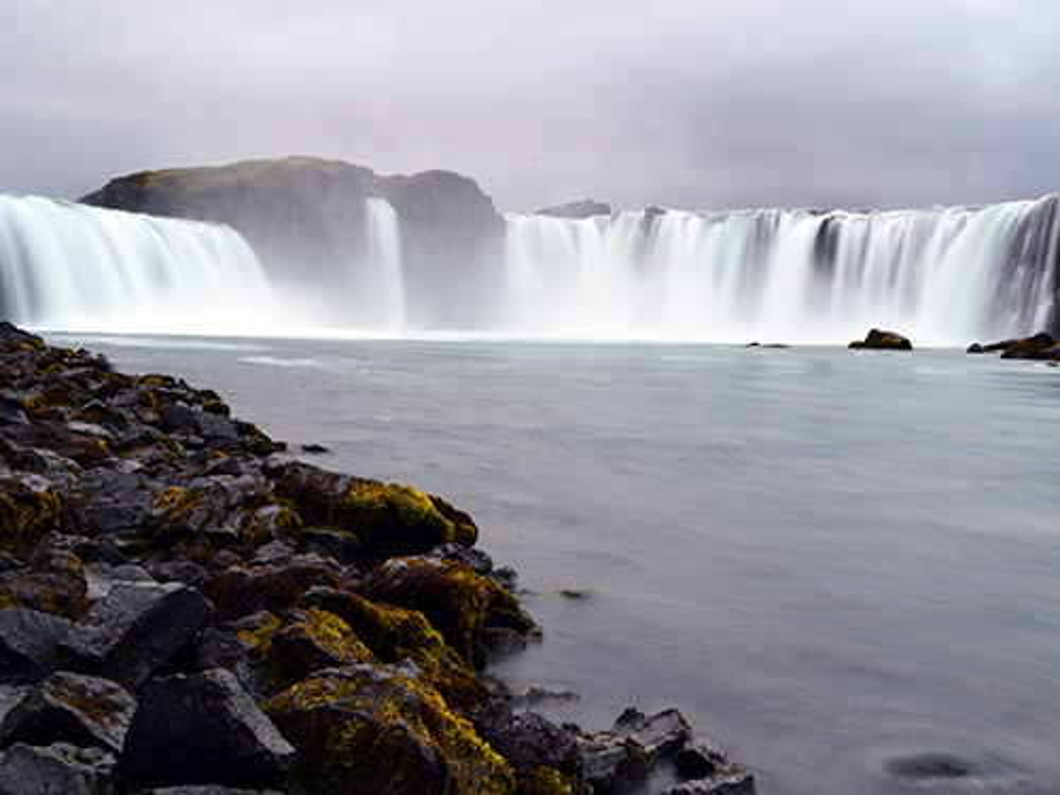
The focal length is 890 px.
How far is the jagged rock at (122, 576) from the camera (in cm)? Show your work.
Edge pixels: (86, 593), (155, 581)
Physical span ≈ 31.9 cm
Apparent span = sqrt((155 - 86)^2 + (593 - 581)^2) = 70 px
Depth = focal length * physical span / apparent span = 890 * 31.9 / 70 = 405.6 cm
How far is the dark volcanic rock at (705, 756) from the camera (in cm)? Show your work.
Edge pixels: (674, 760), (729, 760)
Physical span ≈ 20.9 cm
Apparent span = 729 - 674 = 55 px
Depth = focal length * physical span / apparent span = 890 * 20.9 / 55 = 338.2 cm
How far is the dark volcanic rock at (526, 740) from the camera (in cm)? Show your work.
Edge pixels: (471, 716), (581, 766)
Physical span ≈ 40.5 cm
Apparent span = sqrt((581 - 471)^2 + (766 - 716)^2) = 121 px
Depth = focal length * physical span / apparent span = 890 * 40.5 / 121 = 297.9 cm
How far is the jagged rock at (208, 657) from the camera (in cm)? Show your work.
Edge pixels: (167, 665), (259, 689)
Physical span ≈ 34.4 cm
Apparent span = sqrt((259 - 167)^2 + (689 - 665)^2) = 95 px
Depth = focal length * physical span / apparent span = 890 * 34.4 / 95 = 322.3 cm
